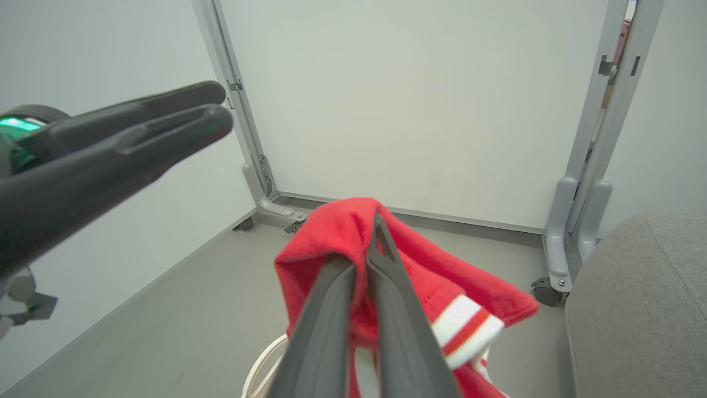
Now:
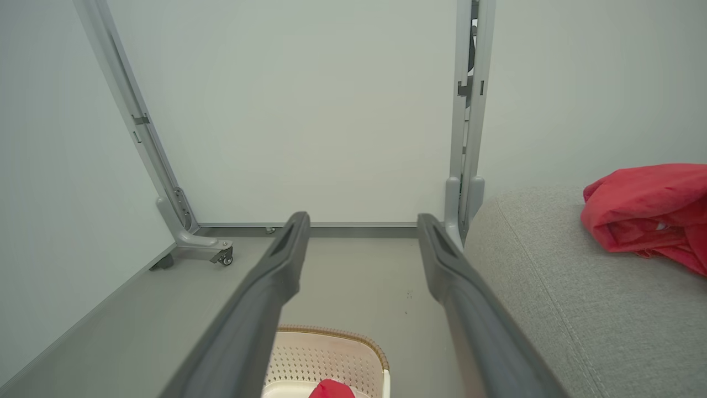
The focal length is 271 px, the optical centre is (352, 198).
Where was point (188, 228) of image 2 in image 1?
[268, 194]
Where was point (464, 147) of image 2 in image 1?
[592, 142]
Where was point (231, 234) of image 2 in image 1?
[306, 206]
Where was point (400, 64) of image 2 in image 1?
[524, 31]
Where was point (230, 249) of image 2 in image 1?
[303, 221]
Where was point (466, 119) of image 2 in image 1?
[603, 106]
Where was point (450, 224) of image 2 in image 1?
[554, 234]
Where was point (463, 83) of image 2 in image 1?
[608, 57]
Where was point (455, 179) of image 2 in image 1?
[572, 180]
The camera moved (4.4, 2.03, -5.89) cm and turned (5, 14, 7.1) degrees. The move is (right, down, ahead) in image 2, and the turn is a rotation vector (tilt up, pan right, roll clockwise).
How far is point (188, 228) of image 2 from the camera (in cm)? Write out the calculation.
In image 1: (268, 194)
Lens distortion: small
Without the rotation = (268, 194) rotated by (-5, -14, -7.1) degrees = (189, 235)
Disparity in y = 235 - 228 = 7 px, too small to triangulate
Estimated depth: about 102.1 cm
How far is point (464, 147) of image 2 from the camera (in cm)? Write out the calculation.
In image 1: (592, 142)
Lens distortion: too large to triangulate
Estimated depth: about 76.4 cm
